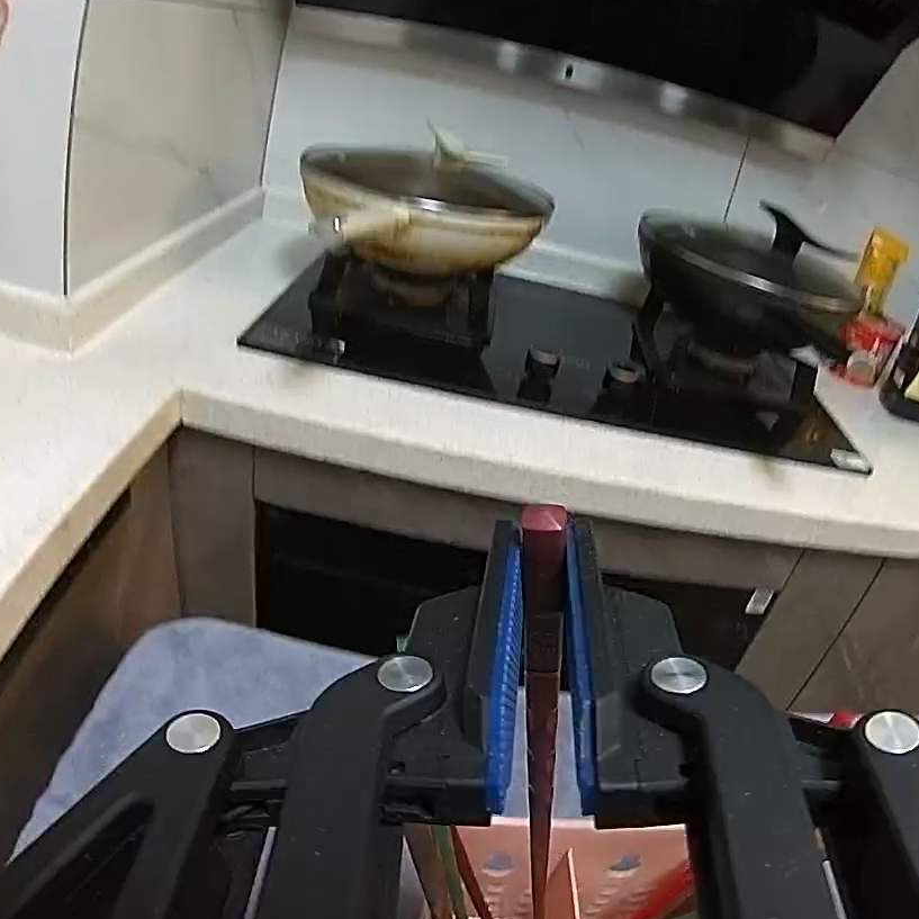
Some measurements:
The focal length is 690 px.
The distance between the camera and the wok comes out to seventy-one centimetres.
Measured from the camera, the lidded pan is seventy-seven centimetres away.
